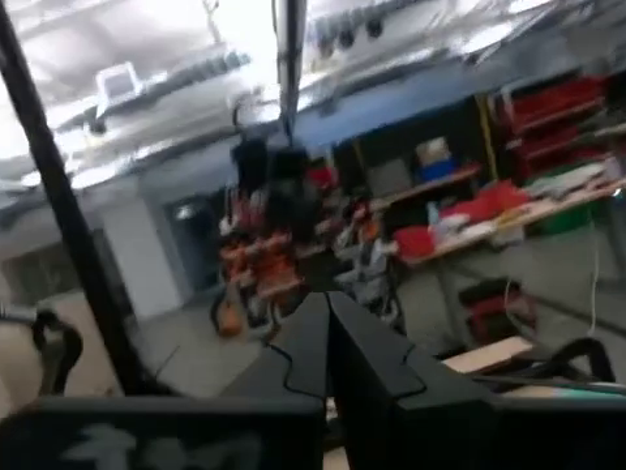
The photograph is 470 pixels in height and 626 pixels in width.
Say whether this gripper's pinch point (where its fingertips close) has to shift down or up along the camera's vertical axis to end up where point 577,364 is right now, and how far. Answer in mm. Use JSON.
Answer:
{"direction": "down", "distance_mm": 210}

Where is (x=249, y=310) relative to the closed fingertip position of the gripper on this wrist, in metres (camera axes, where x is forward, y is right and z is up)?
(2.337, -0.376, -0.419)

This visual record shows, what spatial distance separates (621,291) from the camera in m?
2.956

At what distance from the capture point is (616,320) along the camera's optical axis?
263.9 cm

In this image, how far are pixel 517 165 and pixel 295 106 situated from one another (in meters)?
2.261

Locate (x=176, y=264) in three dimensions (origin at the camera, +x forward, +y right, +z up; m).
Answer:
(4.709, -1.557, -0.335)

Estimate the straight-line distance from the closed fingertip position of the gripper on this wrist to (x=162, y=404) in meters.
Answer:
0.077

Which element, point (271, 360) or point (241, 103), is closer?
point (271, 360)

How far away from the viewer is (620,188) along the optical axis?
2394 mm

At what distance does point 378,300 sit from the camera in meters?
2.395

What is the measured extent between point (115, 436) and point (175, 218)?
16.113 ft

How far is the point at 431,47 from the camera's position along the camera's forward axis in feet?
14.730

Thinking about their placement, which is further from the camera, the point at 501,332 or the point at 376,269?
the point at 501,332

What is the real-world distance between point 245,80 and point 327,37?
2.935 feet

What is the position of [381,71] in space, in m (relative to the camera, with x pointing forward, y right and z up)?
(4.514, 0.711, 1.725)

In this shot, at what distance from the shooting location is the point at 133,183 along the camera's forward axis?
4.661 m

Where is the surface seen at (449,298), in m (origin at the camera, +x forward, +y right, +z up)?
(2.919, 0.913, -0.429)

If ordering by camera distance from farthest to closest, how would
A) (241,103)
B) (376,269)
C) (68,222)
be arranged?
(241,103) → (376,269) → (68,222)

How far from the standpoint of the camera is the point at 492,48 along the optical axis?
177.56 inches

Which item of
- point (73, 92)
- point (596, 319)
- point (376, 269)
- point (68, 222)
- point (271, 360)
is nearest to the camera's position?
point (271, 360)

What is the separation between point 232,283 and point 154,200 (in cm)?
267.5

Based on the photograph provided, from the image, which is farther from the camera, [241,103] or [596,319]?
[241,103]

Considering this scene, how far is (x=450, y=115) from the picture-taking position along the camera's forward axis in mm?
4544

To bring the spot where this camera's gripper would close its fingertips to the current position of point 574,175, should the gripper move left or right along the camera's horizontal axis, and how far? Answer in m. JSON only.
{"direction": "right", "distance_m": 1.643}

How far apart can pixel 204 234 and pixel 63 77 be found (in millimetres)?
2090

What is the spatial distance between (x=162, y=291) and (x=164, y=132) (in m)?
1.770

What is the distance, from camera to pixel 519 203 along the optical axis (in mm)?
2627
